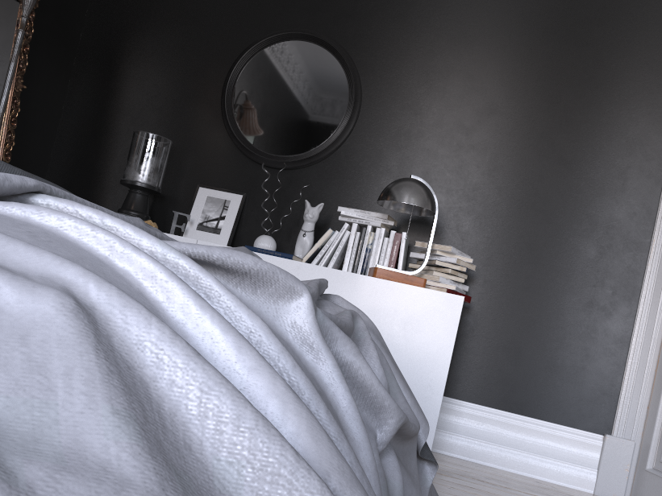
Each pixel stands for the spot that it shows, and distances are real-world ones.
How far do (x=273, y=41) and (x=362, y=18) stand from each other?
0.58m

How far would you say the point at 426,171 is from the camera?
4.42m

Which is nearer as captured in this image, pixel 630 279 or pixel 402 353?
pixel 402 353

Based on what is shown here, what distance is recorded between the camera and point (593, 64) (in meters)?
4.34

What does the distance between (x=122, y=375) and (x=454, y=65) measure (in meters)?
4.19

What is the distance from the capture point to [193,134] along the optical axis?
4.73m

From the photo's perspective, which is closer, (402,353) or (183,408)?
(183,408)

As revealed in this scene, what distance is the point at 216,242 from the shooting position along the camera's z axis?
4489 millimetres

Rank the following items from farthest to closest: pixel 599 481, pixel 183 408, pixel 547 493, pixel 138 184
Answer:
pixel 138 184, pixel 599 481, pixel 547 493, pixel 183 408

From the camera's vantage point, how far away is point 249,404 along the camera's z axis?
2.14 ft

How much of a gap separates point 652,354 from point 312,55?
2707mm

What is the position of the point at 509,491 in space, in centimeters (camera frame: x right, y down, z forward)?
(86, 118, 347)

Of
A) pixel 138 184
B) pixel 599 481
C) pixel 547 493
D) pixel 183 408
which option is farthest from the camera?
pixel 138 184

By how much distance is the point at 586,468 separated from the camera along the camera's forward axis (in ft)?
13.2

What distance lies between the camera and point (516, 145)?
4355 mm

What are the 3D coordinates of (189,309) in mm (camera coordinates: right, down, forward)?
(-155, 67, 774)

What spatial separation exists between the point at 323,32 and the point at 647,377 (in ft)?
9.36

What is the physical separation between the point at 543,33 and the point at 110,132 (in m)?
2.85

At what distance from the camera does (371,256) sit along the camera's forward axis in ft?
13.4

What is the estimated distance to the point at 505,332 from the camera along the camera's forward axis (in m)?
4.22

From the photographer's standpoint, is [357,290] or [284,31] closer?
[357,290]

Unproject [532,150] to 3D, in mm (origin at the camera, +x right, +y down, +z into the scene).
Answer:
(1195, -575, 4333)

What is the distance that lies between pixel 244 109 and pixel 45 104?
1.35 m
